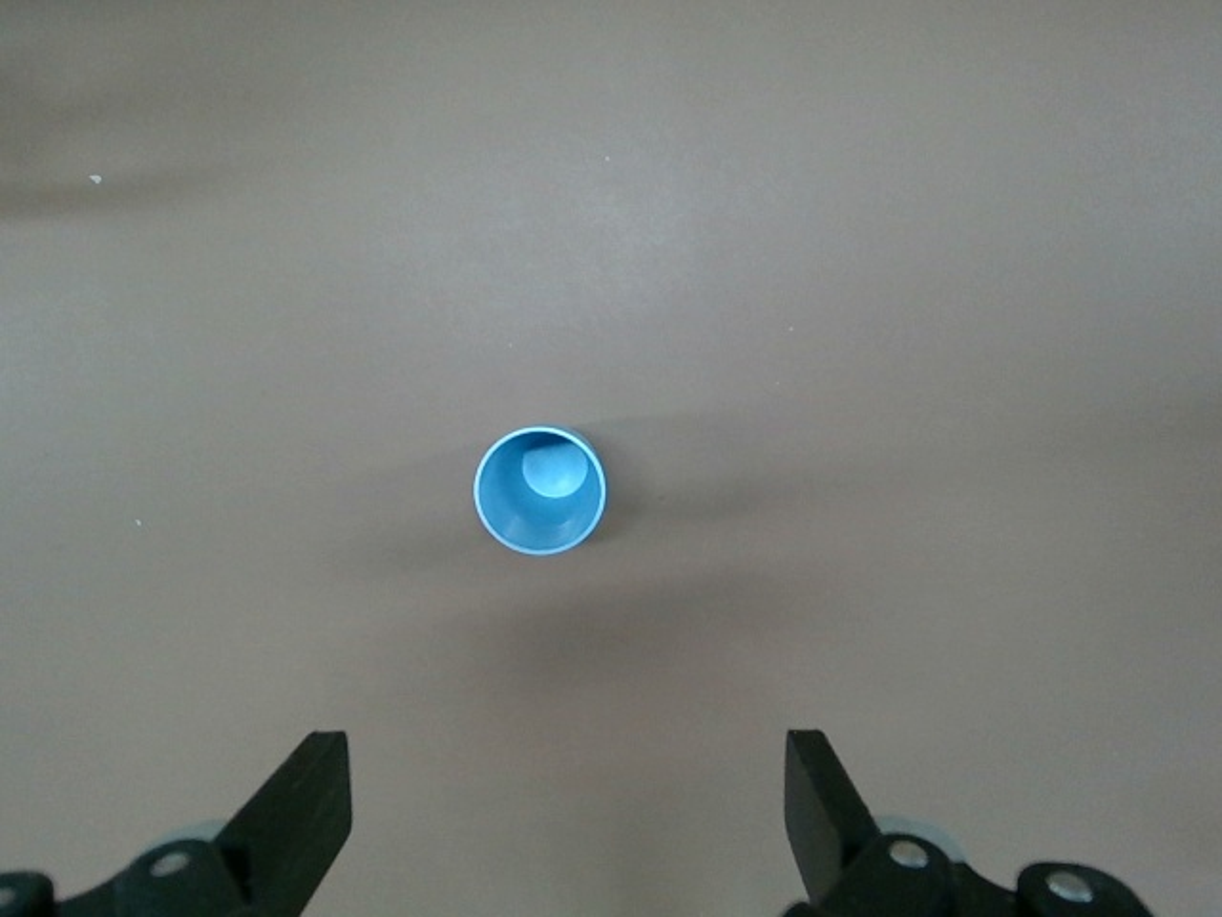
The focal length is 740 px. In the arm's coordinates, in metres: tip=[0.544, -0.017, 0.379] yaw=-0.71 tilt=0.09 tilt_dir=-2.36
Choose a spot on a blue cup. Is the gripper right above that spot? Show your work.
Blue cup: at (541, 482)
Where the gripper would land: (607, 456)
Offset right in the image ≈ -0.049 m
Offset up in the image ≈ -0.017 m
Image right, in the arm's axes = (cos(yaw), sin(yaw)) = (cos(-0.71), sin(-0.71)) = (0.758, -0.652)
Image up, in the arm's axes = (-sin(yaw), cos(yaw)) = (0.652, 0.758)
Move = offset right × image right + offset up × image up = -0.049 × (0.758, -0.652) + (-0.017) × (0.652, 0.758) = (-0.048, 0.019) m
Goal = tip + move = (0.544, -0.017) + (-0.048, 0.019) = (0.496, 0.002) m
Distance to move = √((-0.048)² + 0.019²) = 0.052 m
Lined up (within 0.02 m)? 0.052 ≥ 0.02, so no
